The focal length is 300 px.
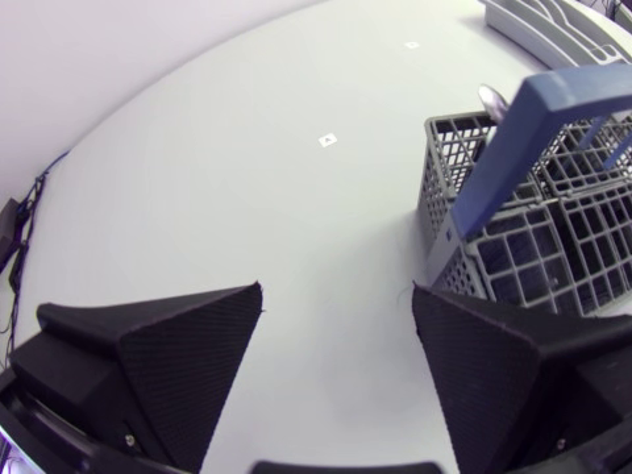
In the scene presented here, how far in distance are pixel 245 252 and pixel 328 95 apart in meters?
0.226

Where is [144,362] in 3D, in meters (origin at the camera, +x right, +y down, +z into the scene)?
(-0.035, 0.025, 0.049)

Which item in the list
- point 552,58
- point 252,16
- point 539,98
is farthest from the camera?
point 252,16

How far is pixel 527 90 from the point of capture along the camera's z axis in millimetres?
66

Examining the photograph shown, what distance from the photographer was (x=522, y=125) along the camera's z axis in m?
0.075

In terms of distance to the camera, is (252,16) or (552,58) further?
(252,16)

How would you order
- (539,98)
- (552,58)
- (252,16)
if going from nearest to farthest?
1. (539,98)
2. (552,58)
3. (252,16)

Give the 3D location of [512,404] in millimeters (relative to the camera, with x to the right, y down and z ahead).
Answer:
(35, 33, 40)

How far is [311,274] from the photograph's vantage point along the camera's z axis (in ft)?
0.892

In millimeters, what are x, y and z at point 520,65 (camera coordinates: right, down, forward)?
(313, -264, 325)

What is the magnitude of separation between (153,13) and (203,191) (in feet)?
1.259

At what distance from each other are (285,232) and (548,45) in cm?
46.8

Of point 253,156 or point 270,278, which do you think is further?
point 253,156

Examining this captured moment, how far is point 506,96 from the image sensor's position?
30.5cm

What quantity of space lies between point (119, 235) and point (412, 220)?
36.7 centimetres

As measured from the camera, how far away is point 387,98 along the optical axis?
0.337 meters

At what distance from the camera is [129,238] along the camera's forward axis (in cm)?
33.6

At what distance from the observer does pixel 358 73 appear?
0.367 m

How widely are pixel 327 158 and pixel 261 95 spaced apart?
0.528ft

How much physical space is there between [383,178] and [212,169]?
206 millimetres

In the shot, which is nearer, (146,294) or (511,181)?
(511,181)

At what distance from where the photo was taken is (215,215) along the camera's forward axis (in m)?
0.319

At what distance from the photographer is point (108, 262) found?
33.0 cm
